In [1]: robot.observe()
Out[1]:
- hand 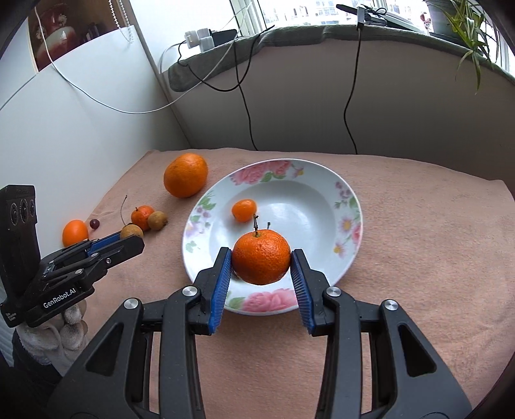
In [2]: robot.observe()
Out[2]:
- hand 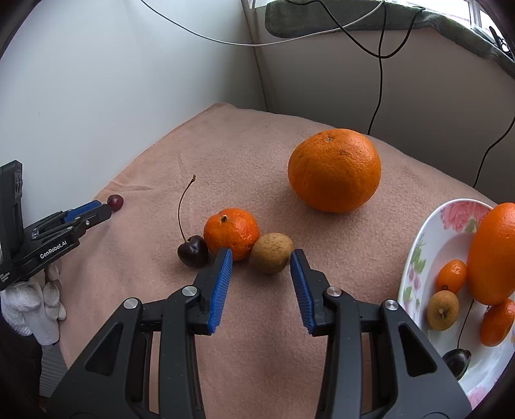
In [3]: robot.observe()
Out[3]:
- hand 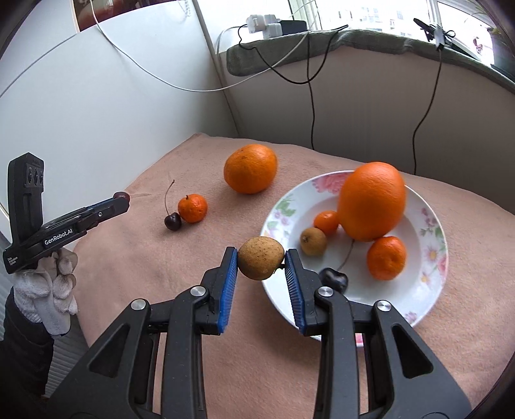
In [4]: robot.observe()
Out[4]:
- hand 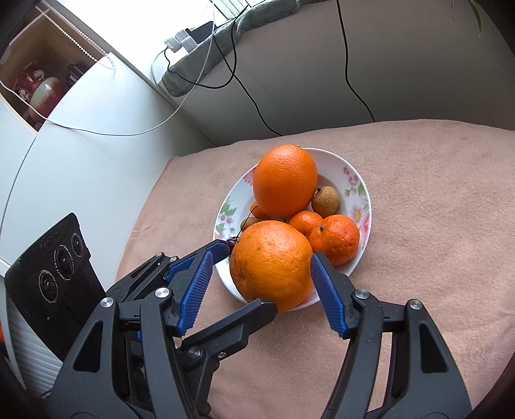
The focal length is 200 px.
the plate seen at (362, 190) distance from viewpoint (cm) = 15.9
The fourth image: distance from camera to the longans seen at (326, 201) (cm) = 17.8
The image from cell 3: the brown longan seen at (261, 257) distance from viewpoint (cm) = 11.2
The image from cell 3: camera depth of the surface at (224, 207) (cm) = 26.6
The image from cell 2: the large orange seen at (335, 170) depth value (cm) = 12.0
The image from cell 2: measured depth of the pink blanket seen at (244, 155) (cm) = 22.2
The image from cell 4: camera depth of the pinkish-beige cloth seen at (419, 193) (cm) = 15.0
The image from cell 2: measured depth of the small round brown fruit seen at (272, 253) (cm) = 12.3
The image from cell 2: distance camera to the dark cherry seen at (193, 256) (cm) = 13.9
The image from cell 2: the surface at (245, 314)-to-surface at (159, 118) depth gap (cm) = 15.3
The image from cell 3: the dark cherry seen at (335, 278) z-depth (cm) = 13.8
